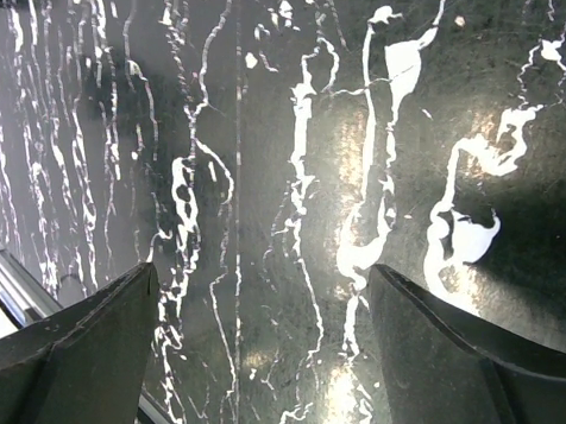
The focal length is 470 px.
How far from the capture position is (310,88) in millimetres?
190

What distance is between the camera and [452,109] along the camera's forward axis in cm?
14.9

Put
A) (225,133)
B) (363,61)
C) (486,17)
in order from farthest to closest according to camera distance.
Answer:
(225,133)
(363,61)
(486,17)

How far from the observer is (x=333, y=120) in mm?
185

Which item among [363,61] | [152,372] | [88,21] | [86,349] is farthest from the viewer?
[152,372]

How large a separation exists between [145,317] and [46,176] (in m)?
0.39

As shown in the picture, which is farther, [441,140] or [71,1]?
[71,1]

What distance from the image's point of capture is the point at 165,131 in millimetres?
279

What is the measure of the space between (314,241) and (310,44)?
0.269 feet

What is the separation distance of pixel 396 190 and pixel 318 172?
0.125 ft

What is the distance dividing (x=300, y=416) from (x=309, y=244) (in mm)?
93

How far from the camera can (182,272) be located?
29.6 centimetres

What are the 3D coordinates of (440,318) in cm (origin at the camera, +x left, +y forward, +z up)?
(-3.2, 9.7, -2.2)

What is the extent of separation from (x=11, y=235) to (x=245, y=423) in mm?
511

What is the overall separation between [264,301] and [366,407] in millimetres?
71

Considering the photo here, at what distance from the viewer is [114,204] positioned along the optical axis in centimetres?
35.2

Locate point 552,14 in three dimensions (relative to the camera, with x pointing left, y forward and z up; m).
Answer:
(-0.071, 0.125, 0.052)

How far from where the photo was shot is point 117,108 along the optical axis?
321 millimetres

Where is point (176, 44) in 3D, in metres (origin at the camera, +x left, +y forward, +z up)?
(0.059, 0.254, 0.092)

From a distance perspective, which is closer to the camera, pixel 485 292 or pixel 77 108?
pixel 485 292

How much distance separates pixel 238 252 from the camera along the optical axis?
0.25m

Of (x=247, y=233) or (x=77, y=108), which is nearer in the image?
(x=247, y=233)

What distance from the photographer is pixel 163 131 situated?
0.28m
